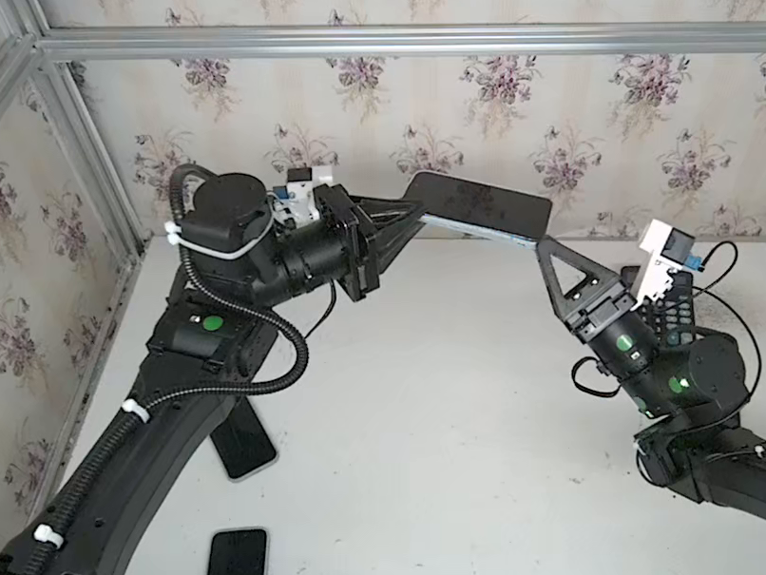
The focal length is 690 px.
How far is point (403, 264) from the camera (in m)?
0.669
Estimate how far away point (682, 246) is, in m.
0.670
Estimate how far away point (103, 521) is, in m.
0.436
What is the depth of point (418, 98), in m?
1.104
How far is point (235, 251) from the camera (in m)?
0.532
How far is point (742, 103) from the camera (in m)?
1.107
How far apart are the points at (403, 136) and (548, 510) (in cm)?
63.3
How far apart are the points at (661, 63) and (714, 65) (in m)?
0.079
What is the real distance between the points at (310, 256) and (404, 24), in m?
0.556
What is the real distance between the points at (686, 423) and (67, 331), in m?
0.914
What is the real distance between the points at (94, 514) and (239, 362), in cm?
15.2
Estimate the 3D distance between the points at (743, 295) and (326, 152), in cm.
74.6
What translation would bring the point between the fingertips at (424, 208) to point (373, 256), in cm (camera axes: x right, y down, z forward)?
-4.5, 5.0, -4.9
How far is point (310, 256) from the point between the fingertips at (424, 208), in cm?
13.3
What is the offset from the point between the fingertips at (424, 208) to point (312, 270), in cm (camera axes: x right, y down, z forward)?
-9.7, 6.5, -7.2
